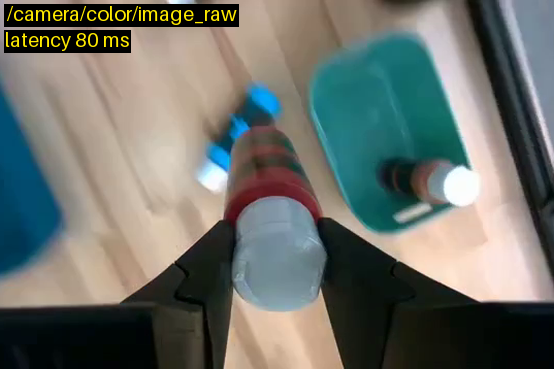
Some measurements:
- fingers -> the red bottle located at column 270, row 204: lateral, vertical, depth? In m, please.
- 0.005 m to the left; 0.015 m up; 0.006 m back
